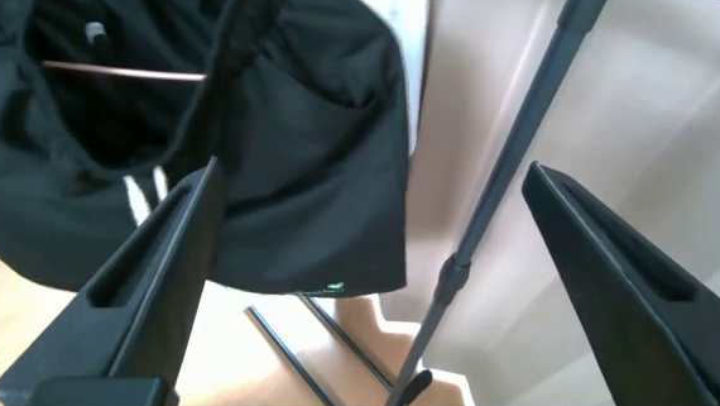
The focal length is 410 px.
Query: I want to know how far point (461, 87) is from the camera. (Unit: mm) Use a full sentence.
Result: In this image, the depth of point (461, 87) is roughly 629 mm.
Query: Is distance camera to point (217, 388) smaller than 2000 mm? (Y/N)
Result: Y.
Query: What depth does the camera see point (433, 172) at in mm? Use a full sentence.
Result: Measured from the camera, point (433, 172) is 783 mm away.
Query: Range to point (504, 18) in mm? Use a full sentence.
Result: The distance from the camera to point (504, 18) is 526 mm.
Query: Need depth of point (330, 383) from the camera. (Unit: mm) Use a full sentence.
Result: The estimated depth of point (330, 383) from the camera is 1168 mm.
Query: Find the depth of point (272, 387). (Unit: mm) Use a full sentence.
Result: The picture puts point (272, 387) at a depth of 1166 mm.
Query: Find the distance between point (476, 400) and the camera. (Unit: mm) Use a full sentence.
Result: Point (476, 400) sits 1217 mm from the camera.
